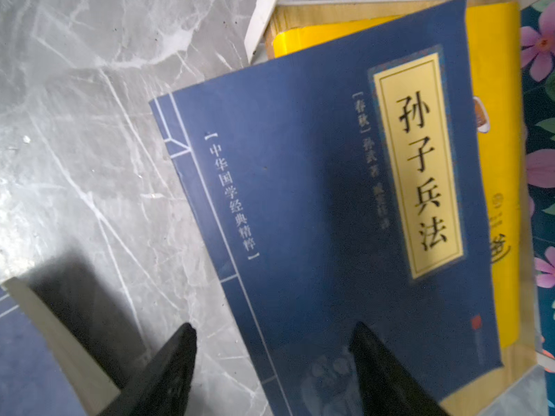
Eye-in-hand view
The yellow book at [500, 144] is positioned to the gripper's right.
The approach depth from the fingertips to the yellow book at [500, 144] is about 7.3 cm.
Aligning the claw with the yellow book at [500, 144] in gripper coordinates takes 13.4 cm to the right and 5.6 cm up.
